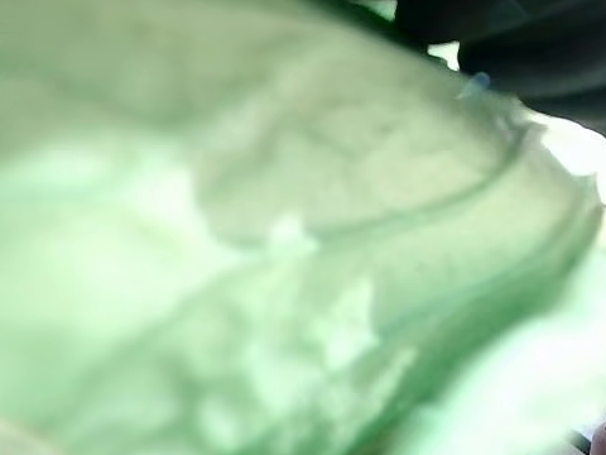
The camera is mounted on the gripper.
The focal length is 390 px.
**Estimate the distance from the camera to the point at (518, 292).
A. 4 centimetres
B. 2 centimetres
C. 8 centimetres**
C. 8 centimetres

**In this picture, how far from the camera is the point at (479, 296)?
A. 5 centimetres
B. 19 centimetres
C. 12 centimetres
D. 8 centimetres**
D. 8 centimetres

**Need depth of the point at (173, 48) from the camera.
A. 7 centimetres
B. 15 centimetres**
A. 7 centimetres

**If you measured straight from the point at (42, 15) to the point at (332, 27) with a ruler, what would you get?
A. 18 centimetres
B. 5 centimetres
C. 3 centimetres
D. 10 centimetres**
B. 5 centimetres

